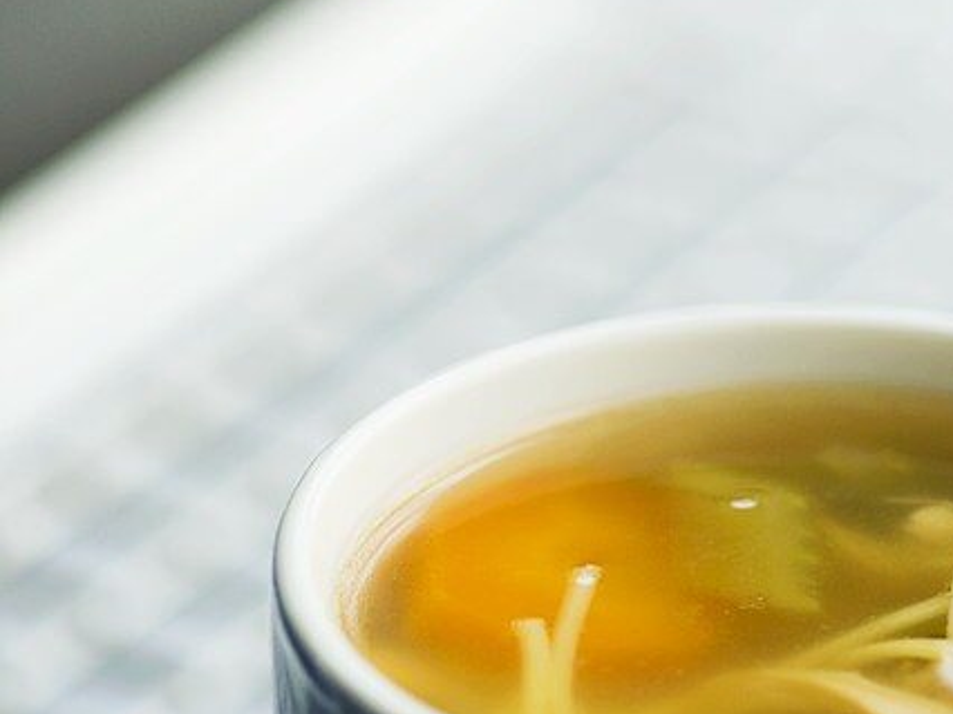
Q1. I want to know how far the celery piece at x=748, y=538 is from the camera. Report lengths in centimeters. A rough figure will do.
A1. 34 centimeters, roughly.

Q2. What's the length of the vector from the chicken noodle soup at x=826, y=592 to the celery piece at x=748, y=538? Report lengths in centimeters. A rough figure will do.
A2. Estimated: 1 centimeter.

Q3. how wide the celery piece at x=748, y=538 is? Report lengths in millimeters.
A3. About 11 millimeters, judging by the image.

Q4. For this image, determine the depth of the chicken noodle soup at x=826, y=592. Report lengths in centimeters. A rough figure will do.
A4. Somewhere near 33 centimeters.

